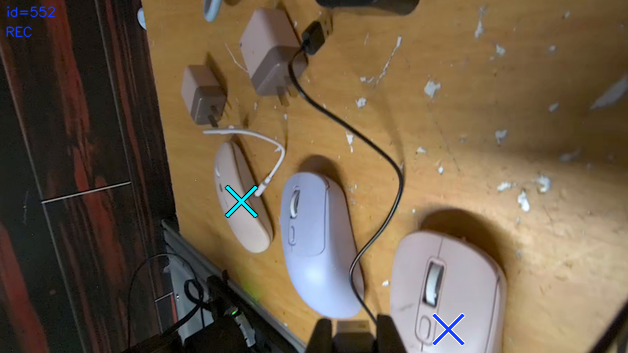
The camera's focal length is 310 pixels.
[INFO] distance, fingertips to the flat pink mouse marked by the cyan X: 22.2 centimetres
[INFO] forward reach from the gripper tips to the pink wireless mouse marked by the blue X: 3.4 centimetres
